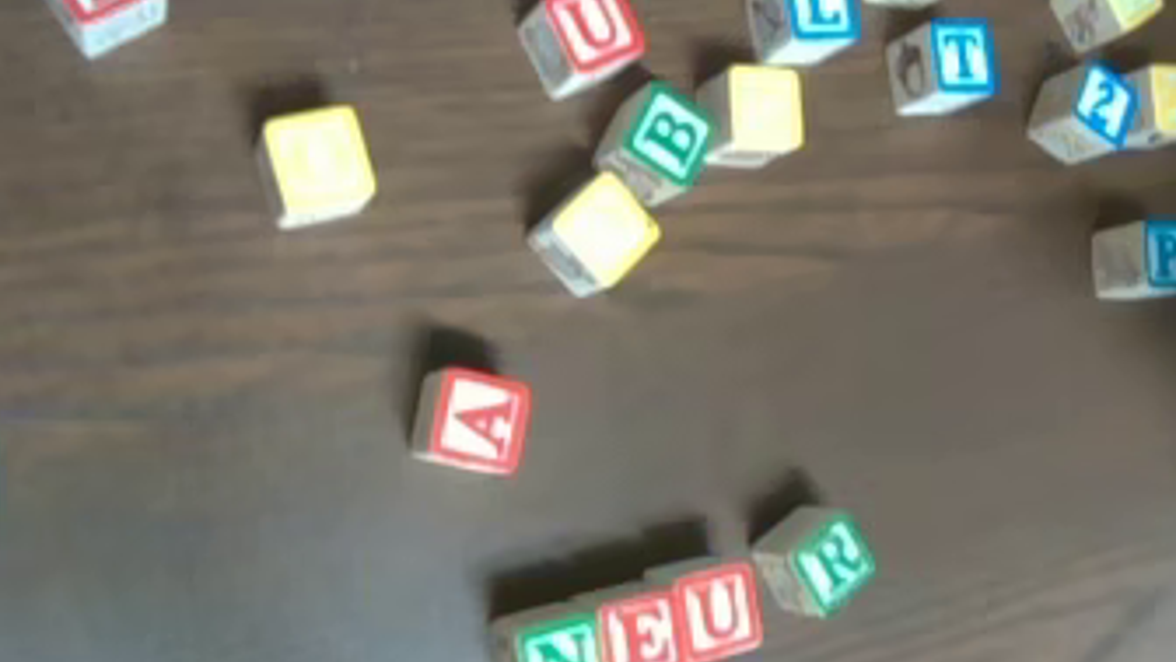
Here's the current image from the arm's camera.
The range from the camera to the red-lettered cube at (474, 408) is 37.5 centimetres.
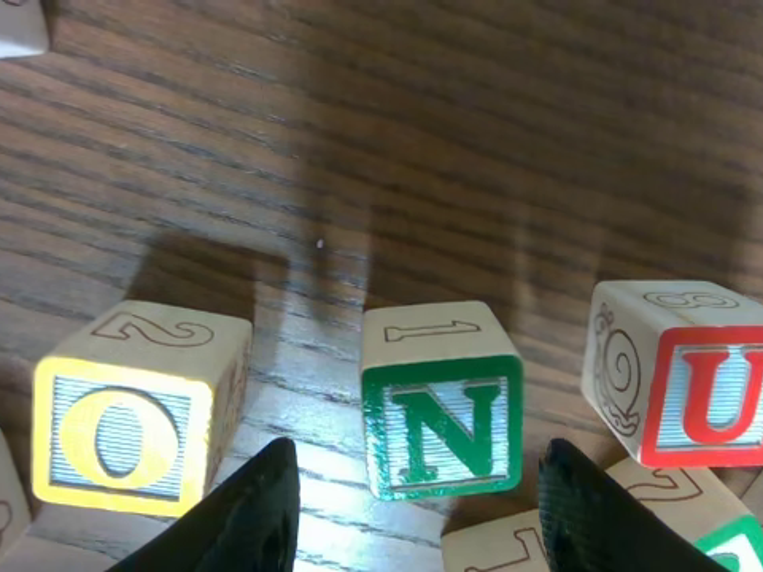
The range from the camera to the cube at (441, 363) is 9.1 centimetres.
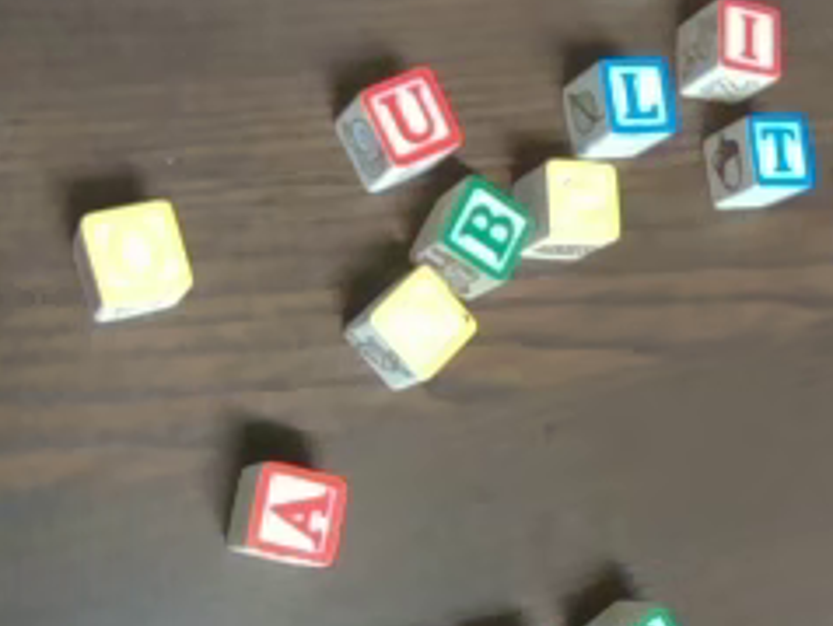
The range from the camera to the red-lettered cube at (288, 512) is 37.4 centimetres.
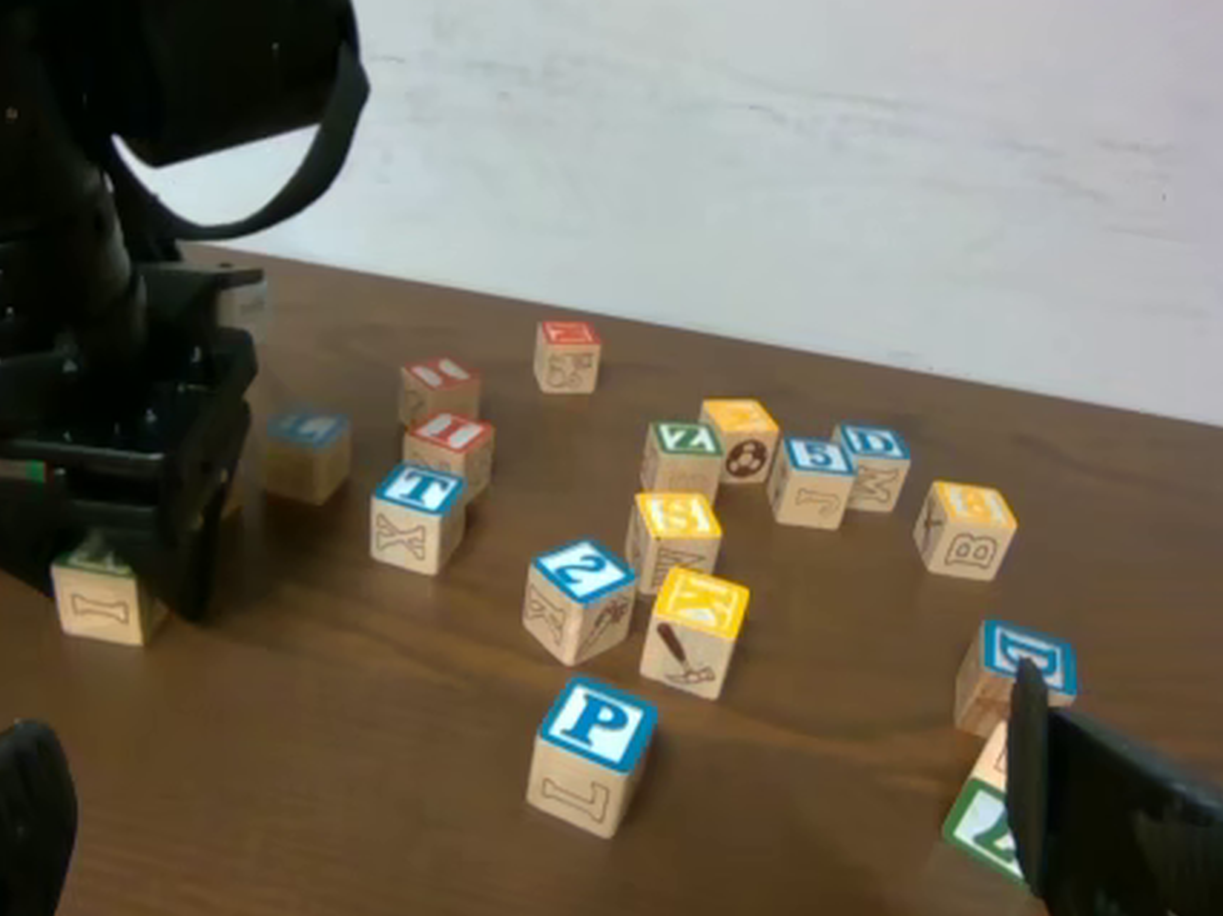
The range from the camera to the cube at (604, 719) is 27.8 centimetres.
